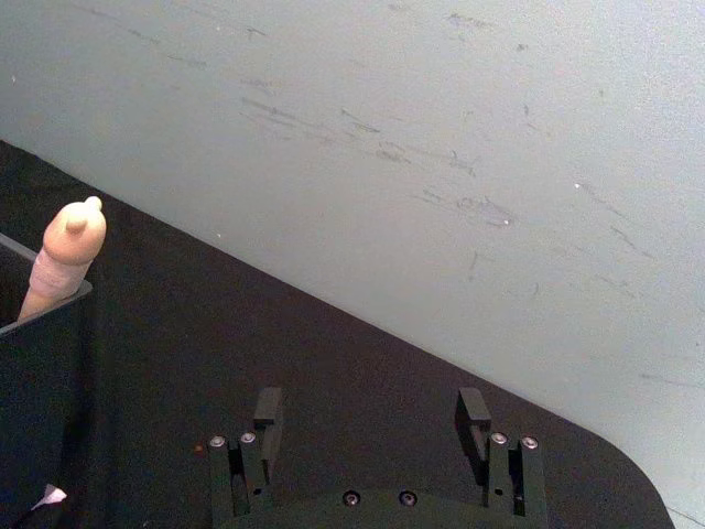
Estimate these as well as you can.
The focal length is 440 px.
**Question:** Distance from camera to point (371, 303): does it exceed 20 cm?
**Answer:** Yes

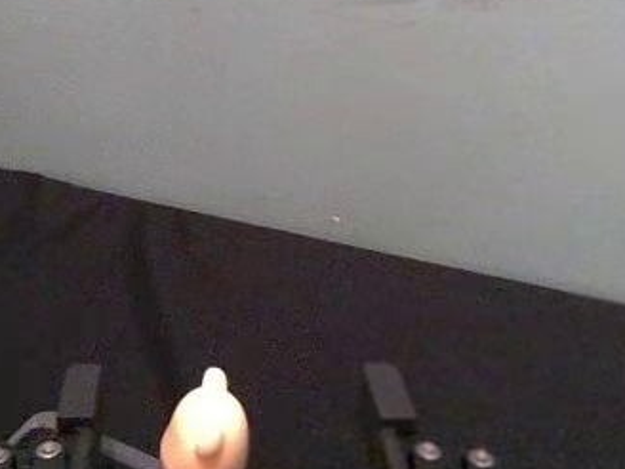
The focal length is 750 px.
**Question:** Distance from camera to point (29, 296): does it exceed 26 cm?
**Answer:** Yes

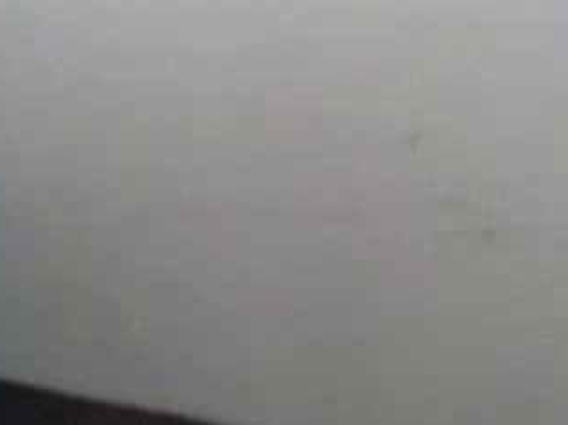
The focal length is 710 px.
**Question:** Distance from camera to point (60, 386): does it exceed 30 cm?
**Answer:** Yes

